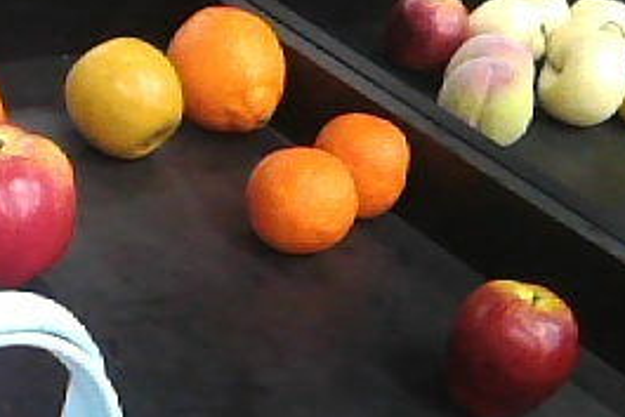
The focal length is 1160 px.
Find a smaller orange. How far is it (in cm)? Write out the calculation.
Pixel: (303, 194)
Endpoints: (246, 200), (357, 200)
Apparent size = 357 - 246 = 111 px
Actual size ≈ 7.4 cm
Distance from the camera = focal length · actual size / apparent size = 1160 · 7.4 / 111 = 77.3 cm
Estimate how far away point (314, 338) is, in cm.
73.5
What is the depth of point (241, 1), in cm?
96.8
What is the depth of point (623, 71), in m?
1.106
